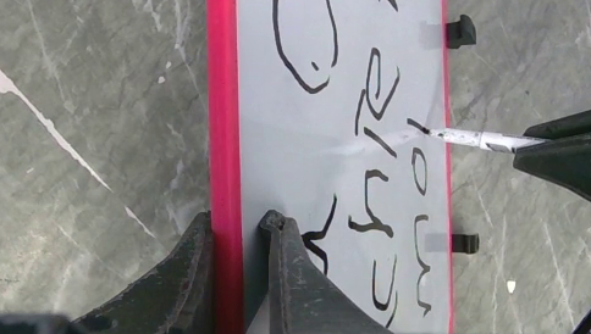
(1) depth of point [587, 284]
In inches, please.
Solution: Point [587, 284] sits about 17.5 inches away.
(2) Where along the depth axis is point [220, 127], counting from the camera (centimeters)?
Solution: About 12.7 centimeters from the camera.
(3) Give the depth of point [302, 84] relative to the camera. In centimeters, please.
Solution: Approximately 16.6 centimeters.
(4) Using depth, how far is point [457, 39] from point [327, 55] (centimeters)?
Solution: About 22.7 centimeters, straight-line.
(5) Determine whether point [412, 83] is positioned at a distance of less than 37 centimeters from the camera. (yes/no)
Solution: Yes.
